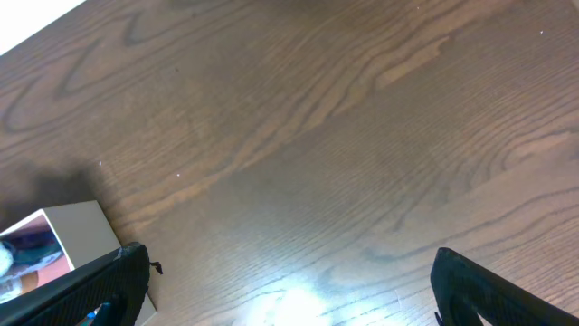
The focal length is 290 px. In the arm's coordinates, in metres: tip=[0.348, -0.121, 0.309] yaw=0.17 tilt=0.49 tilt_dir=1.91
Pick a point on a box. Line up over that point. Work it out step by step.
Box: pixel (77, 222)
Going straight down, the gripper lands at: (308, 199)
Gap right in the image ≈ -0.302 m
Gap up in the image ≈ -0.031 m
Image right, in the arm's axes = (cos(yaw), sin(yaw)) = (cos(0.17), sin(0.17)) = (0.986, 0.169)
Image up, in the arm's axes = (-sin(yaw), cos(yaw)) = (-0.169, 0.986)
Move = gap right · image right + gap up · image up = -0.302 · (0.986, 0.169) + (-0.031) · (-0.169, 0.986) = (-0.293, -0.082) m
Target = tip + move = (0.348, -0.121) + (-0.293, -0.082) = (0.055, -0.203) m
Distance to move = √((-0.293)² + (-0.082)²) = 0.304 m
Lined up before moving (within 0.02 m)? 0.304 ≥ 0.02, so no
